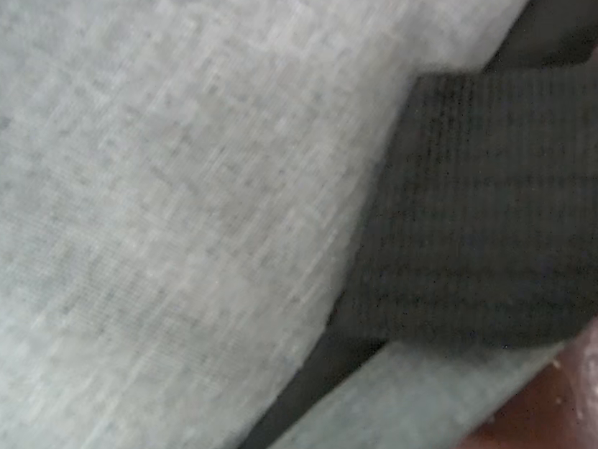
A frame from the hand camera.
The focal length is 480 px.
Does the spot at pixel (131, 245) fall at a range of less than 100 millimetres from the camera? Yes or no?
yes
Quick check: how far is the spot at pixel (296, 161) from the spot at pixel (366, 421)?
40 millimetres
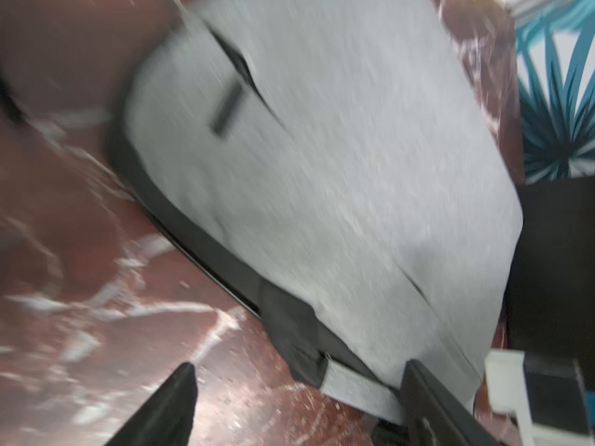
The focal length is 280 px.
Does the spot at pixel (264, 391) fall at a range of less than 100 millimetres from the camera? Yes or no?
no
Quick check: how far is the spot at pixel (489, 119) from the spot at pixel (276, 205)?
415 millimetres
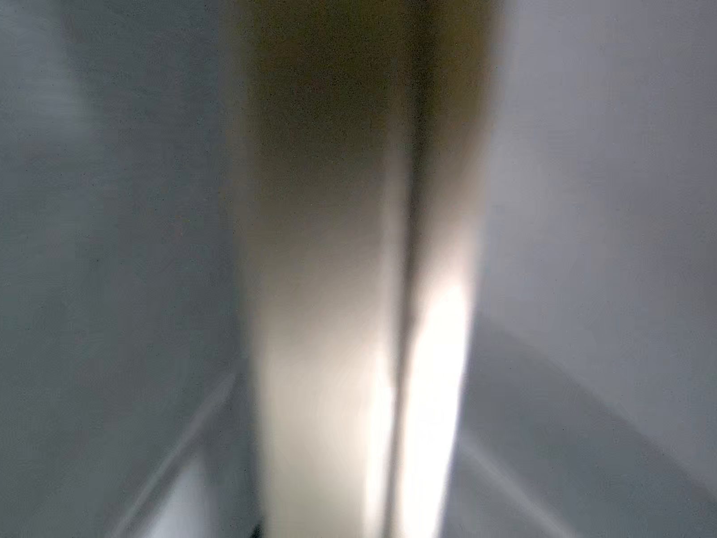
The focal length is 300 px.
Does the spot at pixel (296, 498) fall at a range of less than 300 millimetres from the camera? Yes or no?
yes
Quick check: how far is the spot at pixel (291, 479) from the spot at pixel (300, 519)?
59 millimetres
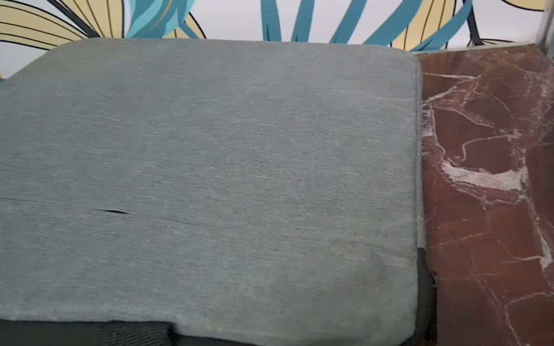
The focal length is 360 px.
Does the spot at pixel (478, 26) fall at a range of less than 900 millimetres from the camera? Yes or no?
yes
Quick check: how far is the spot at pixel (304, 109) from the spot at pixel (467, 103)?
160 millimetres
